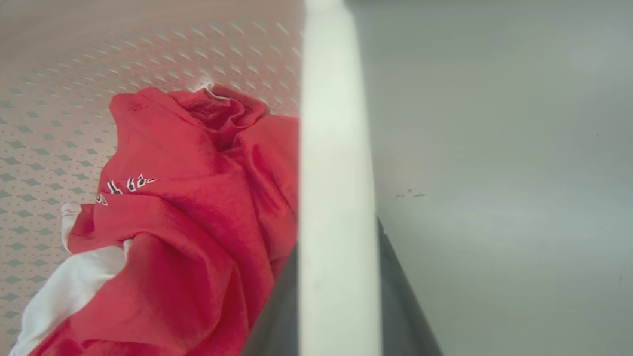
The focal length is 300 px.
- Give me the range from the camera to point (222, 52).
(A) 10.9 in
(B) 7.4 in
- B
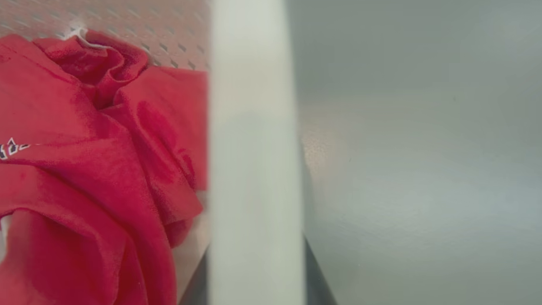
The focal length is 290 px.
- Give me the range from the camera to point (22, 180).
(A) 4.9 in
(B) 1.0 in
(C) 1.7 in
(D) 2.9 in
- A
